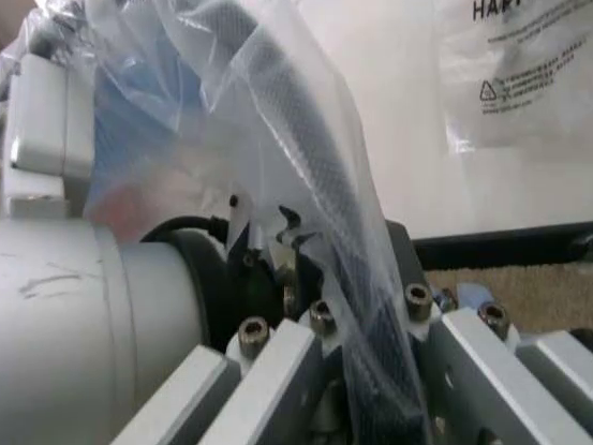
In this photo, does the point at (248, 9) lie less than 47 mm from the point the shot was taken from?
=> No
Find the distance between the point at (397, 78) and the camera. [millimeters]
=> Around 460 mm
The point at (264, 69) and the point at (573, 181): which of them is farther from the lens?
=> The point at (573, 181)
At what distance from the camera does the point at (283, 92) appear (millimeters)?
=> Around 109 mm
